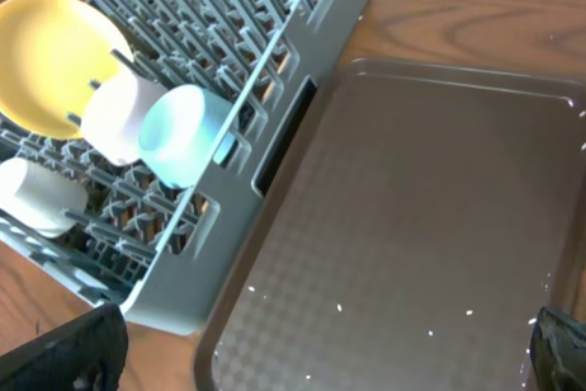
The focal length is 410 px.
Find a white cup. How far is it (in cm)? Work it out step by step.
Position in the image: (27, 188)
Edge pixels: (19, 220), (50, 171)
Span in the image = √((50 - 19)² + (220 - 171)²) = 58 px
Actual span ≈ 6.5 cm
Depth = focal length · actual span / span in the image = 410 · 6.5 / 58 = 45.9 cm
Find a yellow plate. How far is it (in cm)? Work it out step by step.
Position in the image: (46, 39)
Edge pixels: (7, 116), (81, 2)
Span in the image = √((81 - 7)² + (116 - 2)²) = 136 px
Actual span ≈ 17.5 cm
Depth = focal length · actual span / span in the image = 410 · 17.5 / 136 = 52.8 cm
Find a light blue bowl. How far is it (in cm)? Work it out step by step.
Position in the image: (184, 121)
Edge pixels: (160, 179), (198, 87)
Span in the image = √((198 - 160)² + (179 - 87)²) = 100 px
Actual span ≈ 10.5 cm
Depth = focal length · actual span / span in the image = 410 · 10.5 / 100 = 43.0 cm
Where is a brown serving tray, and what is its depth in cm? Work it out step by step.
Position in the image: (419, 239)
Edge pixels: (261, 211), (574, 297)
Span in the image = √((574 - 261)² + (297 - 211)²) = 325 px
Actual span ≈ 30.0 cm
Depth = focal length · actual span / span in the image = 410 · 30.0 / 325 = 37.8 cm
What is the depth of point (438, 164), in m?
0.41
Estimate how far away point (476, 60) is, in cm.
44.3
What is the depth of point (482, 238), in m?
0.36
